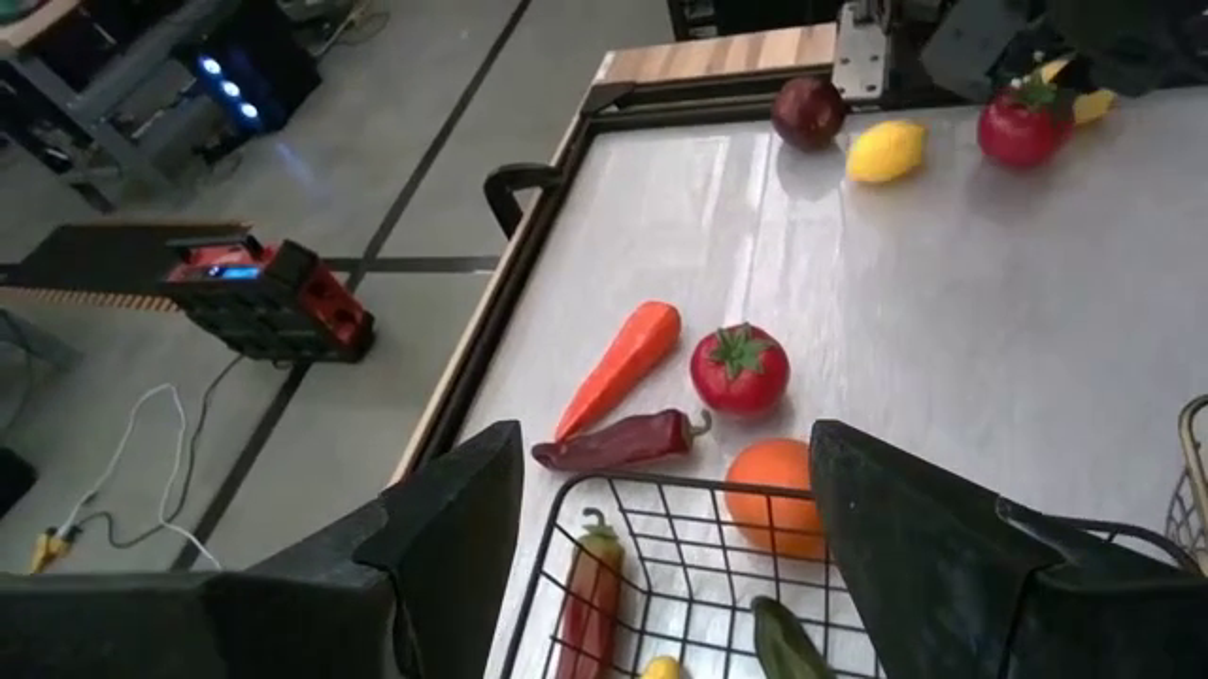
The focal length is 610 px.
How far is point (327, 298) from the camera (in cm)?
175.2
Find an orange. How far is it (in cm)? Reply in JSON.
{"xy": [769, 463], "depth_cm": 36.9}
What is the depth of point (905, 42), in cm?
61.5
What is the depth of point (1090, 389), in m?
0.41
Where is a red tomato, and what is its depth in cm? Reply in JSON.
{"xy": [740, 361], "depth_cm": 42.7}
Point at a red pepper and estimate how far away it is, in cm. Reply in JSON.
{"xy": [648, 436], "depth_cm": 44.2}
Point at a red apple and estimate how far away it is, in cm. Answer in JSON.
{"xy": [806, 106], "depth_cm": 58.4}
